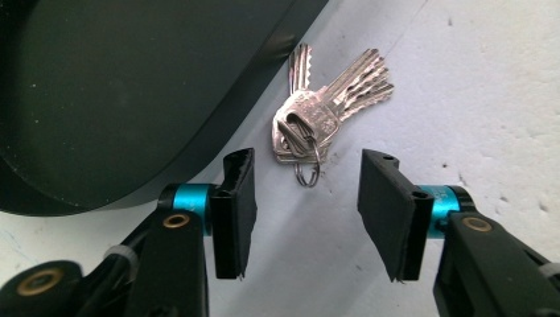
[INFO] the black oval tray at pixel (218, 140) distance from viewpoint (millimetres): 120
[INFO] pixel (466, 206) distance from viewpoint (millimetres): 75
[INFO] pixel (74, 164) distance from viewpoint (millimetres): 139
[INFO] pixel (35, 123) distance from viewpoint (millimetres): 144
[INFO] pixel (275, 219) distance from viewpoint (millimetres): 124
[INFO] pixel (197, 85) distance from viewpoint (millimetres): 135
